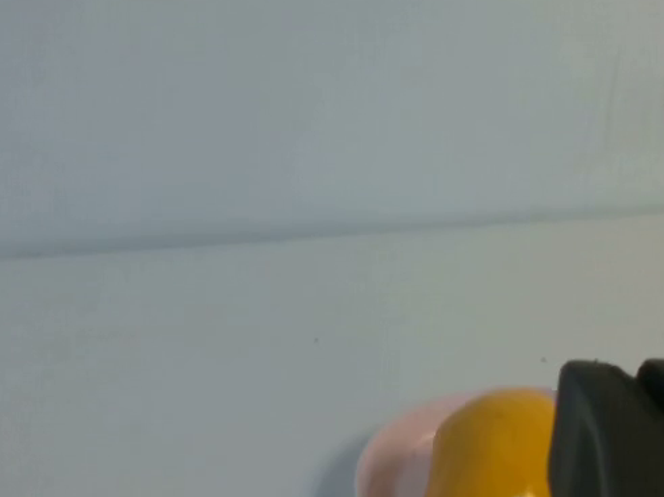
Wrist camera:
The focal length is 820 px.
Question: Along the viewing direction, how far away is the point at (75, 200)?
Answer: 0.739 m

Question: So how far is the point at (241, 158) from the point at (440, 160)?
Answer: 0.185 m

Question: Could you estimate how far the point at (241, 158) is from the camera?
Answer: 0.741 m

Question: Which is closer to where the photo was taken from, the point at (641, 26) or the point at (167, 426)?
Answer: the point at (167, 426)

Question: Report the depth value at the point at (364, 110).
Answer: 0.736 m

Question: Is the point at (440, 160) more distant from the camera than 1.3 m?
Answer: no

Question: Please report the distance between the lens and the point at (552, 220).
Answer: 0.811 m

